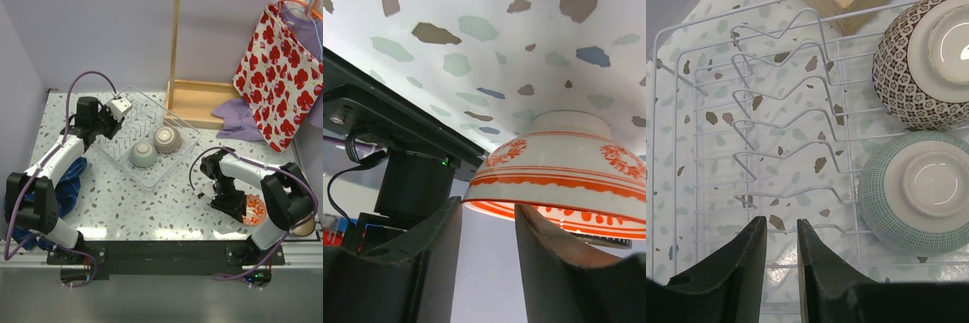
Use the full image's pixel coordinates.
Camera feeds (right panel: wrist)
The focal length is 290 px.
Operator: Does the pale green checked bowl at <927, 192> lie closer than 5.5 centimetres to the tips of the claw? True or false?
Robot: False
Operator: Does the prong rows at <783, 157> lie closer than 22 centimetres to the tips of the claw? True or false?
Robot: True
